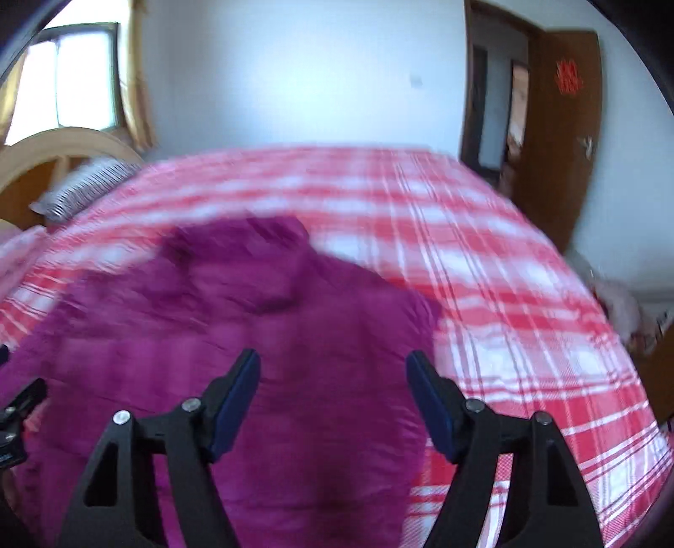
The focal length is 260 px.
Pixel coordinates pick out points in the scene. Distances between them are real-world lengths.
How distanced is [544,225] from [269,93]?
247.9 cm

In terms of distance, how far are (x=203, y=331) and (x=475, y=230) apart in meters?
0.438

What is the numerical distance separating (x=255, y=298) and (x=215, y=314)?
49 mm

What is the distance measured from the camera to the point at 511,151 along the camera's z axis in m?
2.896

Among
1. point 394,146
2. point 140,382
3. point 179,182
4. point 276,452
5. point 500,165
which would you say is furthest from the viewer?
point 500,165

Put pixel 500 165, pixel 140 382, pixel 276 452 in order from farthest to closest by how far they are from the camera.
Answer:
pixel 500 165 > pixel 140 382 > pixel 276 452

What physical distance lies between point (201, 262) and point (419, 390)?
31.5 centimetres

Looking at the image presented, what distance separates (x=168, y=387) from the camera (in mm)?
170

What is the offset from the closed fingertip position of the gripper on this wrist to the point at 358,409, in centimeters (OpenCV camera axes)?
(1.9, 4.9, 3.6)

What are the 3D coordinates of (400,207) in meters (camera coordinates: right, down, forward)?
(0.136, -0.154, 0.464)

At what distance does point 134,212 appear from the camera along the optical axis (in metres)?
0.543

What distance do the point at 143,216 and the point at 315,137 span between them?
165.4cm

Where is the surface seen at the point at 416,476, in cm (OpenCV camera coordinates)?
(5.6, 12.1, 12.6)

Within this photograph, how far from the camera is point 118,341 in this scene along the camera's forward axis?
0.637ft

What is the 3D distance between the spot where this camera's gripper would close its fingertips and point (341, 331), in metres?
0.077

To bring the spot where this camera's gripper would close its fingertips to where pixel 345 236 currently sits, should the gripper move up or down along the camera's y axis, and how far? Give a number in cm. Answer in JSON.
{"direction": "up", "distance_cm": 11.2}

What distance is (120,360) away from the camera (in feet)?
0.587

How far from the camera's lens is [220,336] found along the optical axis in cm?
21.3

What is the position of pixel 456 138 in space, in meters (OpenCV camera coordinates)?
(1.046, -1.231, 1.671)

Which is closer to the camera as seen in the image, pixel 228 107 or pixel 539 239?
pixel 539 239

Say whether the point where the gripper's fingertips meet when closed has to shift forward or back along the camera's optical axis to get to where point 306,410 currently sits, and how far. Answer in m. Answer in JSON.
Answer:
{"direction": "forward", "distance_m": 0.040}

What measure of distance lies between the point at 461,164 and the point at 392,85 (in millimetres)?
1215

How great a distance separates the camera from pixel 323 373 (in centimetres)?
18.7

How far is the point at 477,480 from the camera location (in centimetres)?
3.9

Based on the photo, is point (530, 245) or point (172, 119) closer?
point (530, 245)

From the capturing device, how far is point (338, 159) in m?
0.790

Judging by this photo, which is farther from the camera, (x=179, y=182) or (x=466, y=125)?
(x=466, y=125)
